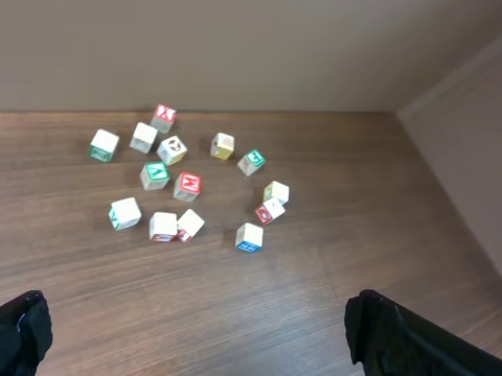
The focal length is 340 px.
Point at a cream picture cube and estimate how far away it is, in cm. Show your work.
Position in the image: (124, 214)
Endpoints: (109, 218), (138, 208)
Apparent size = √((138 - 109)² + (218 - 208)²) = 31 px
Real size ≈ 3.9 cm
Depth = focal length · real size / apparent size = 340 · 3.9 / 31 = 42.8 cm
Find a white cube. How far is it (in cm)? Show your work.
Position in the image: (250, 233)
Endpoints: (236, 233), (262, 242)
Apparent size = √((262 - 236)² + (242 - 233)²) = 28 px
Real size ≈ 4.0 cm
Depth = focal length · real size / apparent size = 340 · 4.0 / 28 = 48.6 cm
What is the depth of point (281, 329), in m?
0.477
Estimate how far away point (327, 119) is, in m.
0.763
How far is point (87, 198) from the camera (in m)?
0.458
